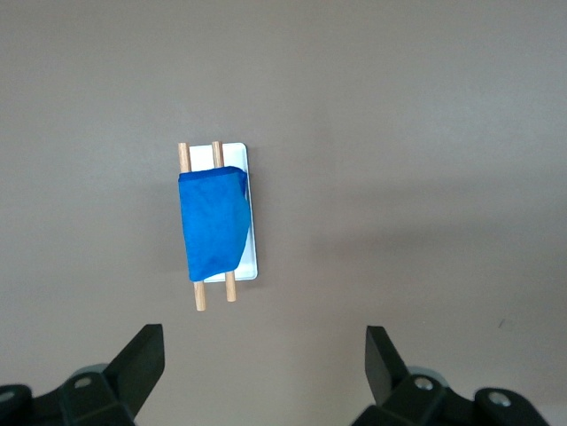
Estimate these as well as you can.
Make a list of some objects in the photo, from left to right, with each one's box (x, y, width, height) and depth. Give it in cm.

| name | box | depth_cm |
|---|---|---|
| blue cloth | [178, 167, 73, 115] | 48.4 |
| wooden stick | [178, 143, 28, 169] | 46.0 |
| white plastic tray | [190, 143, 68, 139] | 58.6 |
| wooden stick | [212, 141, 25, 161] | 48.6 |

